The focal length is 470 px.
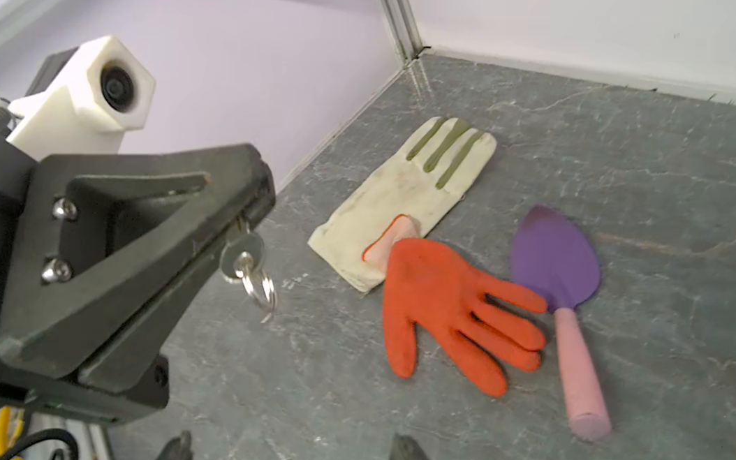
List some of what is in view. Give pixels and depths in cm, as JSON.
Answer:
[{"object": "purple trowel", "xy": [556, 265], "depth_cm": 48.1}, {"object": "orange glove", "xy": [447, 300], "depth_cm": 47.6}, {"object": "key", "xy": [241, 258], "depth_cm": 13.2}, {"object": "beige glove", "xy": [402, 199], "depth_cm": 60.0}]

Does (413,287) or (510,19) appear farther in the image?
(510,19)

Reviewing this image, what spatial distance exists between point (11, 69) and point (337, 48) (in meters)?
0.48

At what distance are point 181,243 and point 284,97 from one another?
0.64 m

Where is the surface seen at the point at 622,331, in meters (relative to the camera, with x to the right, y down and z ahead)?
(0.202, 0.076, 0.434)

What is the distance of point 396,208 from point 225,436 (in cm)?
31.3

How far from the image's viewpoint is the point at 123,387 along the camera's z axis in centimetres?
13.9

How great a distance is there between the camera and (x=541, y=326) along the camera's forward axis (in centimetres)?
45.7

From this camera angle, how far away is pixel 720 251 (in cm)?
44.9

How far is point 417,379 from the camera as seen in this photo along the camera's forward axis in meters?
0.47

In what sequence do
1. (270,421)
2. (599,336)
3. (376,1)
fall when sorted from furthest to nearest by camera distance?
(376,1)
(270,421)
(599,336)

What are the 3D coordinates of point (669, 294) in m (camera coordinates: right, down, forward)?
(0.242, 0.048, 0.441)

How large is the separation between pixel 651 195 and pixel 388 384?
304mm

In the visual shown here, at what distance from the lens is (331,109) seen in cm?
79.0

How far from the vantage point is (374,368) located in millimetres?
487

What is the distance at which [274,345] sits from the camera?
0.55m

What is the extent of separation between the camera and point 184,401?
540 millimetres

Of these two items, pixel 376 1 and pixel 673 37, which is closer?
pixel 673 37
